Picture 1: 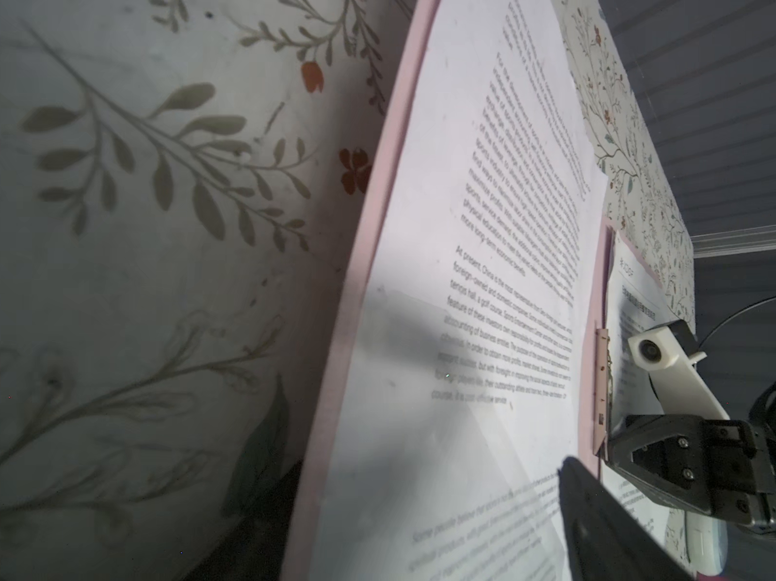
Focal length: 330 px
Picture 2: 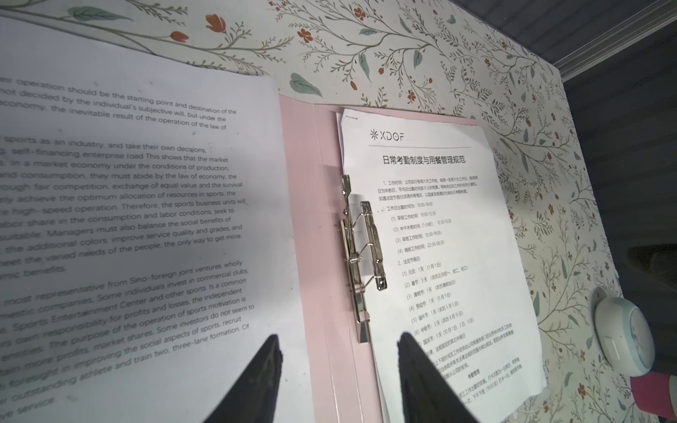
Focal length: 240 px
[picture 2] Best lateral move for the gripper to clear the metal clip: left.
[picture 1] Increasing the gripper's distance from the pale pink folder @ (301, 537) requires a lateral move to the right.
